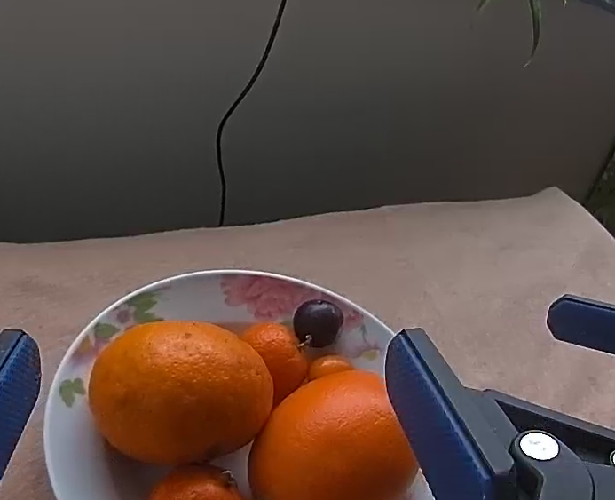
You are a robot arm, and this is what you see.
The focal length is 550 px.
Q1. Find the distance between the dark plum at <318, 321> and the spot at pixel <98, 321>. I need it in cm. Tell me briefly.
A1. They're about 10.5 centimeters apart.

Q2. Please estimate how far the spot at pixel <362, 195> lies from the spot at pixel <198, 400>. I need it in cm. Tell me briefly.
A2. Straight line: 43.6 centimeters.

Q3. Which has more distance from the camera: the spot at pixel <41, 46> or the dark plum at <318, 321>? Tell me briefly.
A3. The spot at pixel <41, 46> sits farther back.

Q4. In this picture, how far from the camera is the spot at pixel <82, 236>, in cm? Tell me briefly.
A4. 46.9 centimeters or so.

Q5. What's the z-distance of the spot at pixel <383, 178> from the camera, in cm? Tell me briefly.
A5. Its depth is about 59.3 centimeters.

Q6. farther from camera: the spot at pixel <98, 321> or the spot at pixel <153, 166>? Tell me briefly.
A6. The spot at pixel <153, 166>, I'd say.

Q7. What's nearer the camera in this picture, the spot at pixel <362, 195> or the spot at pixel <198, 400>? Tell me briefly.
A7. I'd say the spot at pixel <198, 400>.

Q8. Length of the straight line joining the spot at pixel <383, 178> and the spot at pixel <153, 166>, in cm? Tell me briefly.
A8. Somewhere around 25.8 centimeters.

